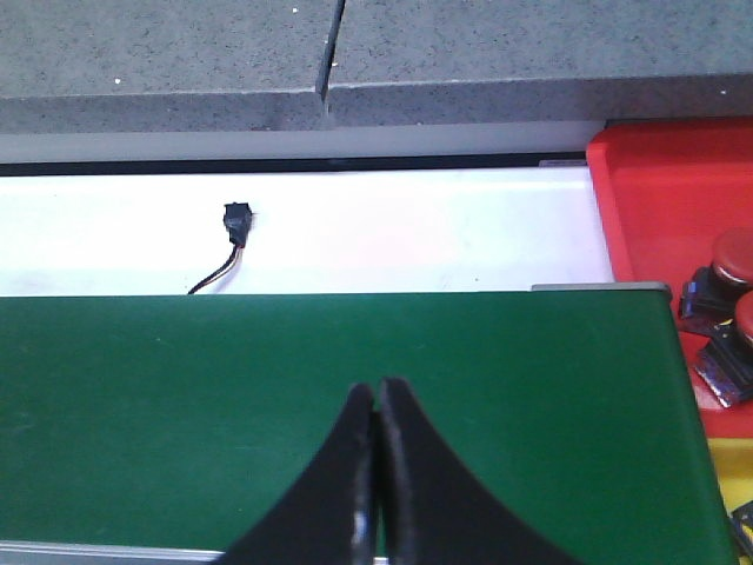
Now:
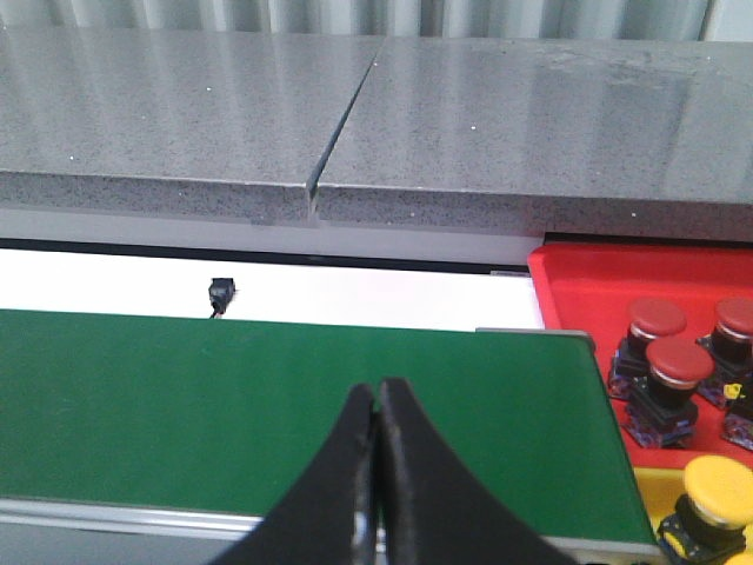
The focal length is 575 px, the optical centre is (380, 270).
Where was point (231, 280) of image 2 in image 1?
[246, 205]
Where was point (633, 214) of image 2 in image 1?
[722, 92]
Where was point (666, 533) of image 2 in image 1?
[744, 526]
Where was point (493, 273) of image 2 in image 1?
[543, 164]
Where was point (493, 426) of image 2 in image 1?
[558, 425]
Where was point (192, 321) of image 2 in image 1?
[211, 300]
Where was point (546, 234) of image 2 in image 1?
[610, 121]
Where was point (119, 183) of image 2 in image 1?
[96, 103]
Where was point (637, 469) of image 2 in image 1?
[712, 440]
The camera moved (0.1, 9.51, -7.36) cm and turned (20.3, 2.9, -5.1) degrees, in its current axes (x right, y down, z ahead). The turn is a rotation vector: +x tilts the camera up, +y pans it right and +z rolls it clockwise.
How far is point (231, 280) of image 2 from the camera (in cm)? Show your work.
Same point in image 1: (246, 205)
Lens distortion: small
Without the rotation = (246, 205) rotated by (-20.3, -2.9, 5.1) degrees = (209, 398)
Parallax in y = 398 - 280 = 118 px
Pixels from centre = 398 - 270 = 128 px
Depth = (focal length * move down - pixels from centre * move ahead) / parallax = (575 * 9.51 - 128 * (-7.36)) / 118 = (5468.25 - (-942.08)) / 118 = 6410.33 / 118 = 54.3 cm
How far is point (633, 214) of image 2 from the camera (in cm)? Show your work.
Same point in image 1: (722, 92)
Lens distortion: small
Without the rotation = (722, 92) rotated by (-20.3, -2.9, 5.1) degrees = (677, 330)
Parallax in y = 330 - 214 = 116 px
Pixels from centre = 330 - 270 = 60 px
Depth = (focal length * move down - pixels from centre * move ahead) / parallax = (575 * 9.51 - 60 * (-7.36)) / 116 = (5468.25 - (-441.6)) / 116 = 5909.85 / 116 = 50.9 cm
